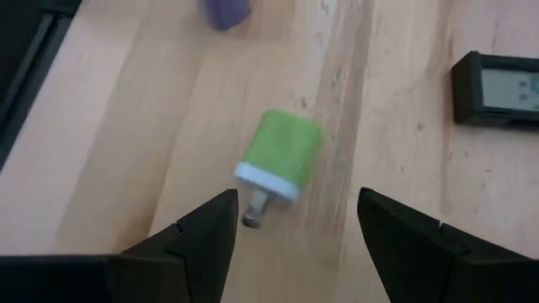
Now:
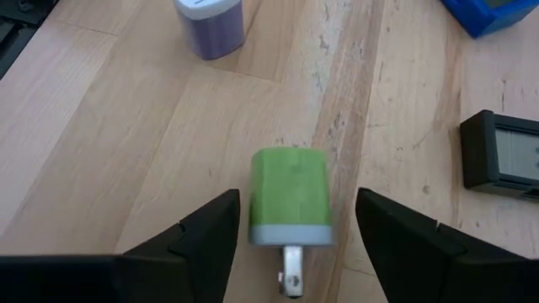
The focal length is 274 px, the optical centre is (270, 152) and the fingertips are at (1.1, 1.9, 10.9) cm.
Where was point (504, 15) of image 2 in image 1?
out of view
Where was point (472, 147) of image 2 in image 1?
[461, 87]
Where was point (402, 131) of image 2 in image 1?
[398, 79]
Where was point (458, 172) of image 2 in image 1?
[449, 111]
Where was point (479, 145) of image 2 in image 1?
[466, 83]
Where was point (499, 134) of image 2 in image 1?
[487, 72]
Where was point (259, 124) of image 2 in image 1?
[270, 83]
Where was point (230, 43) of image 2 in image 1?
[239, 12]
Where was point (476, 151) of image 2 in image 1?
[464, 89]
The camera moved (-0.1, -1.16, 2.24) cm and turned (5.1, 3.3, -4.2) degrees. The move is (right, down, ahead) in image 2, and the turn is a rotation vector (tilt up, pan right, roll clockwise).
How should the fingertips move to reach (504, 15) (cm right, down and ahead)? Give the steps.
Match in image 1: out of view, so can't triangulate
Depth by eye ≈ 14.5 cm
Right of the camera = (x - centre x) · depth / focal length = (504 - 270) · 14.5 / 274 = 12.4 cm
Down from the camera = (y - centre y) · depth / focal length = (15 - 152) · 14.5 / 274 = -7.2 cm
From the fingertips = (right, down, depth) - fingertips = (12.4, -7.2, 14.5) - (1.1, 1.9, 10.9) = (11.3, -9.1, 3.6) cm
Between the fingers? no
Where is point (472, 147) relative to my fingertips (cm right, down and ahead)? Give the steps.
Match in image 1: (461, 87)
Lens distortion: small
Corrected for the turn = (461, 87) rotated by (-5.1, -3.3, 4.2) degrees = (439, 127)
Parallax in x = 439 - 472 = -33 px
Pixels from centre = 439 - 270 = 169 px
Depth = (focal length · move right - pixels from centre · move ahead) / parallax = (274 · (-0.1) - 169 · 2.24) / (-33) = (-27.4 - 378.56) / (-33) = -405.96 / (-33) = 12.3 cm
Right of the camera = (x - centre x) · depth / focal length = (472 - 270) · 12.3 / 274 = 9.1 cm
Down from the camera = (y - centre y) · depth / focal length = (147 - 152) · 12.3 / 274 = -0.2 cm
From the fingertips = (right, down, depth) - fingertips = (9.1, -0.2, 12.3) - (1.1, 1.9, 10.9) = (8.0, -2.1, 1.4) cm
Between the fingers? no
